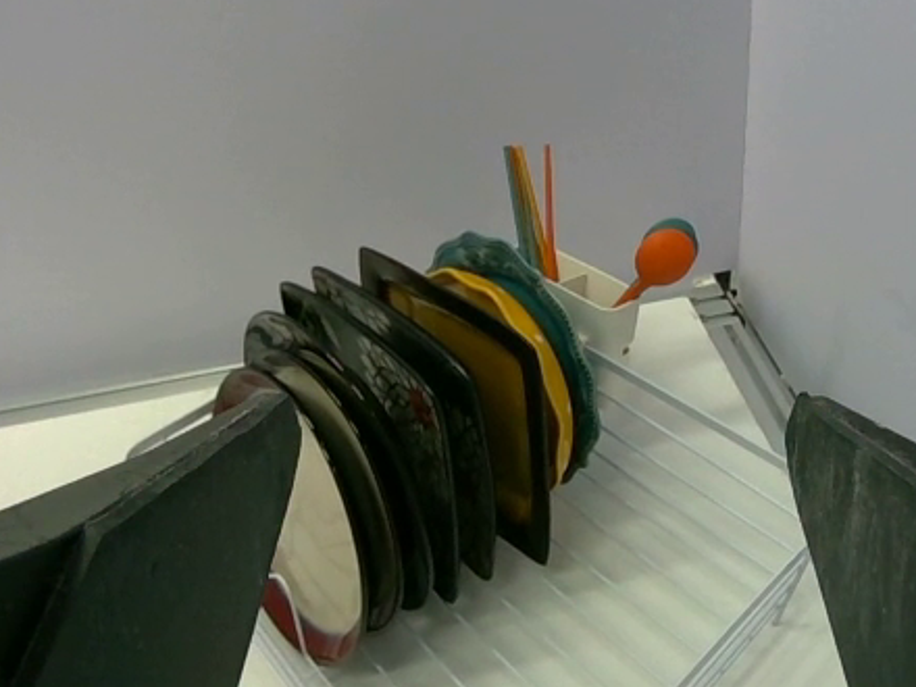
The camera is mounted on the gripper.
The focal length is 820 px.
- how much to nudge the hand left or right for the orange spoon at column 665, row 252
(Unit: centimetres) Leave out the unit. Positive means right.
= 8.8
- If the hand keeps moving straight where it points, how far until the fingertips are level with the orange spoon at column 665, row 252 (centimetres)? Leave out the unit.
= 32.1
